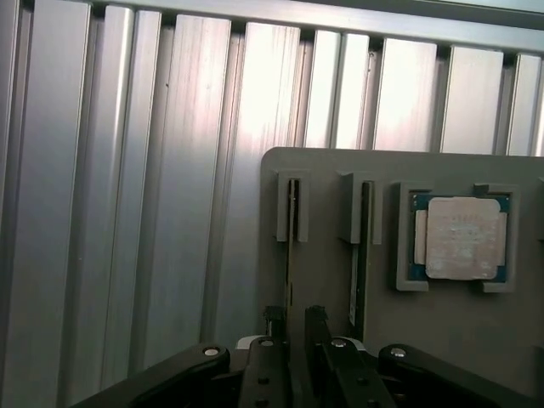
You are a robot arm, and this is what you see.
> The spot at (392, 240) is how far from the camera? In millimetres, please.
Roughly 184 millimetres.
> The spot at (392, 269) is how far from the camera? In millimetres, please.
Roughly 184 millimetres.
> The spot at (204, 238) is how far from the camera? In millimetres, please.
Roughly 191 millimetres.
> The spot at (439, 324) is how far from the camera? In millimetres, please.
Roughly 187 millimetres.
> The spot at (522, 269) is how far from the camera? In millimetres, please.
Roughly 188 millimetres.
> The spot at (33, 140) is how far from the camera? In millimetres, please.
Roughly 188 millimetres.
